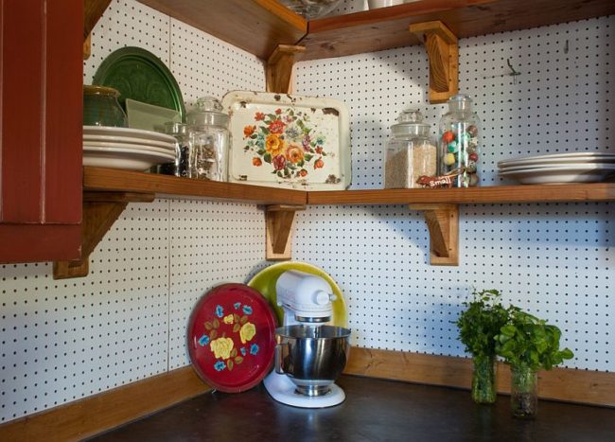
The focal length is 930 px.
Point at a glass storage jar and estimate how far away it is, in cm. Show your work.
Position in the image: (460, 142)
Endpoints: (459, 94), (461, 186)
Size in the image = √((461 − 459)² + (186 − 94)²) = 92 px
True size ≈ 23.8 cm
Depth = focal length × true size / size in the image = 930 × 23.8 / 92 = 240.6 cm
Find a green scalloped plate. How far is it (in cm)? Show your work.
Position in the image: (277, 271)
Endpoints: (256, 274), (345, 305)
Size in the image = √((345 − 256)² + (305 − 274)²) = 94 px
True size ≈ 26.6 cm
Depth = focal length × true size / size in the image = 930 × 26.6 / 94 = 263.2 cm
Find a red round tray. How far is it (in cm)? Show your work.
Position in the image: (232, 338)
Endpoints: (231, 392), (233, 284)
Size in the image = √((233 − 231)² + (392 − 284)²) = 108 px
True size ≈ 28.5 cm
Depth = focal length × true size / size in the image = 930 × 28.5 / 108 = 245.4 cm
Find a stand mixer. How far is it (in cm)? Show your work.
Position in the image: (307, 344)
Endpoints: (305, 273), (309, 407)
Size in the image = √((309 − 305)² + (407 − 273)²) = 134 px
True size ≈ 33.7 cm
Depth = focal length × true size / size in the image = 930 × 33.7 / 134 = 233.9 cm
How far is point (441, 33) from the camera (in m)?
2.399
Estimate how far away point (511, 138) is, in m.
2.448
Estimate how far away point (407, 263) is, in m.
2.581
